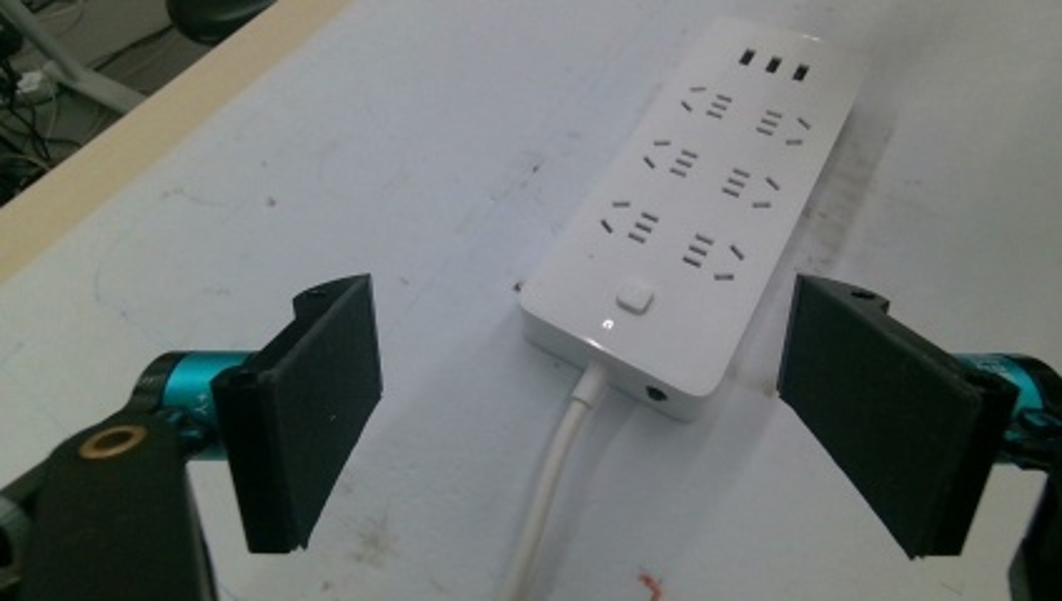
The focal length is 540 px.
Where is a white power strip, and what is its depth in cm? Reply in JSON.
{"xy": [639, 296], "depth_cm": 21.6}
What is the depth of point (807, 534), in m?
0.194
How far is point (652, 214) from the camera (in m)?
0.243
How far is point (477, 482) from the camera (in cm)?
21.4
